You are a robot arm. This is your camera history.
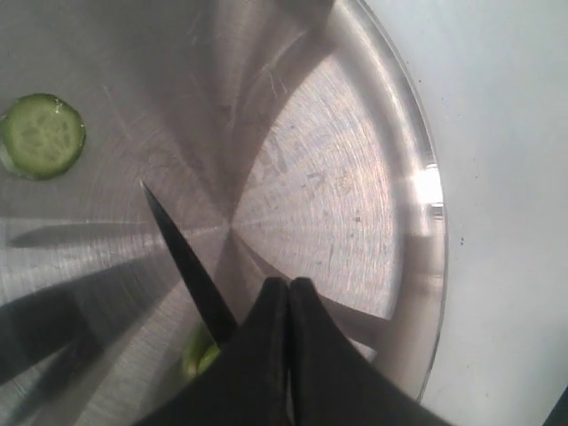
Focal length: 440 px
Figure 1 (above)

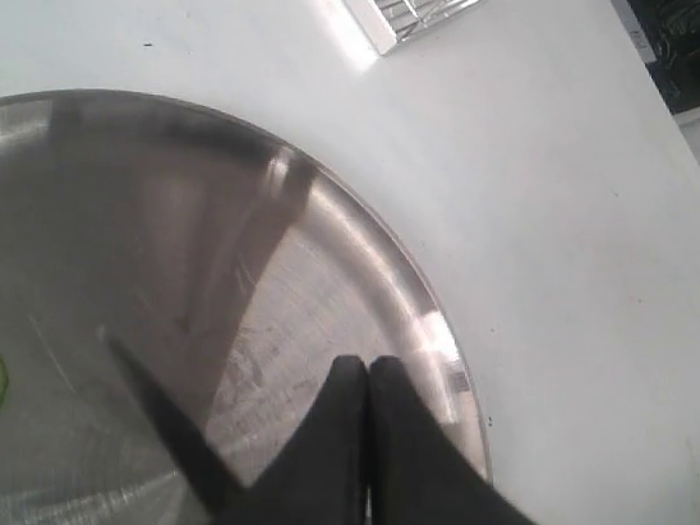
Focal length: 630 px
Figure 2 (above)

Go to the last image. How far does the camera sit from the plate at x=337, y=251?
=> 0.271 meters
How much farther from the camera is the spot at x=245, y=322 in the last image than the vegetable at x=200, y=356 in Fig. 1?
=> 0.077 meters
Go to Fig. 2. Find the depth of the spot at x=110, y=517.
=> 0.191 meters
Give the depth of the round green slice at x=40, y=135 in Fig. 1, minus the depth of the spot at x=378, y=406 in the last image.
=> 0.036 meters
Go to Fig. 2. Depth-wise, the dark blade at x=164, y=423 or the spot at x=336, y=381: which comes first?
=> the spot at x=336, y=381
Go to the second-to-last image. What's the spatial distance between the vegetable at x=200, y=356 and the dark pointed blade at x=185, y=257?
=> 0.037 meters
